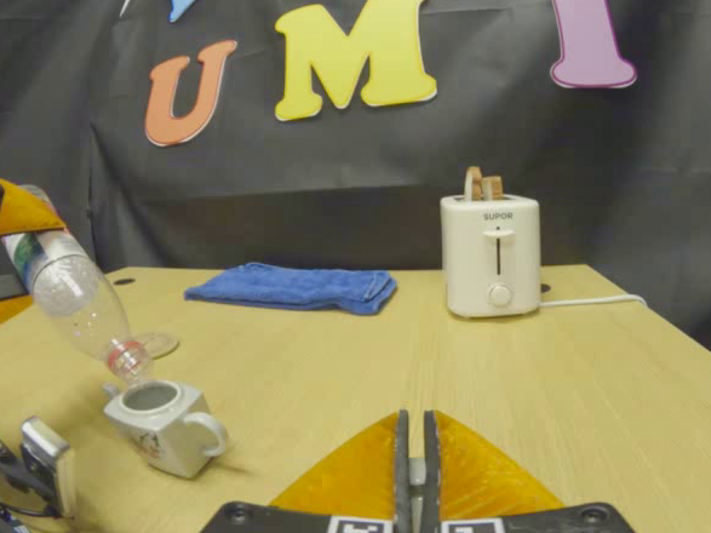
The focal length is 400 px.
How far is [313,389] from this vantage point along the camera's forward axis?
341 millimetres

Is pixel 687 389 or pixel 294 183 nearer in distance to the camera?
pixel 687 389

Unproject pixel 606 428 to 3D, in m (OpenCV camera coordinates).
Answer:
(0.170, 0.136, 0.212)

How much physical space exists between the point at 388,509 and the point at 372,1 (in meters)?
0.89

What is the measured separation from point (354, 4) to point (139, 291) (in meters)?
0.82

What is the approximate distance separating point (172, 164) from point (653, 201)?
1.08 meters

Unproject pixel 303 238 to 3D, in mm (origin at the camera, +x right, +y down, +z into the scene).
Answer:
(-111, -66, 812)

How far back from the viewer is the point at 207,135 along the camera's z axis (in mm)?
856

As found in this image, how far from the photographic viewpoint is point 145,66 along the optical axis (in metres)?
0.93

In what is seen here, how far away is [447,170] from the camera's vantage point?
2.169 ft

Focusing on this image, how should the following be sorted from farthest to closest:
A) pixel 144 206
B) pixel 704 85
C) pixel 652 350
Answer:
pixel 144 206 > pixel 704 85 > pixel 652 350

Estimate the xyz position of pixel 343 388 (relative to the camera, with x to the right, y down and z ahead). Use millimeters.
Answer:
(-14, 126, 341)

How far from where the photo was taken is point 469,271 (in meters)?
0.47

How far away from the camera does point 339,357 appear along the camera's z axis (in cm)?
40.7

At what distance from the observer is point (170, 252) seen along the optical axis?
3.216 feet

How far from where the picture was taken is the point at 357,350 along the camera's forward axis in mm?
426

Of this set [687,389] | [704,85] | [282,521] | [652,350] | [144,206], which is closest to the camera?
[282,521]

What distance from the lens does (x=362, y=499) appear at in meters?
0.09

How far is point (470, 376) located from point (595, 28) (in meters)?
0.64

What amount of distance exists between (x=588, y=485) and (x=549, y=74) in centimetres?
65.5

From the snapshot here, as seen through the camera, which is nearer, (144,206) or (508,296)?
(508,296)

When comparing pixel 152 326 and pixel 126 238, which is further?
pixel 126 238

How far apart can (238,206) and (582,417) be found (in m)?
0.80
